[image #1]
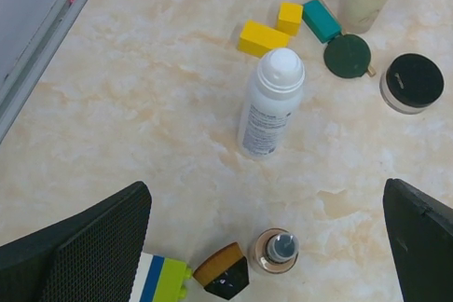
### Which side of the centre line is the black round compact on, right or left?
right

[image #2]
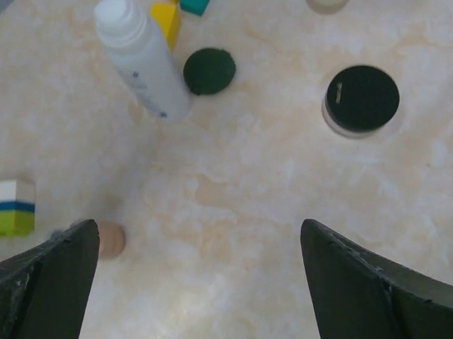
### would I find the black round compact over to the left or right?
right

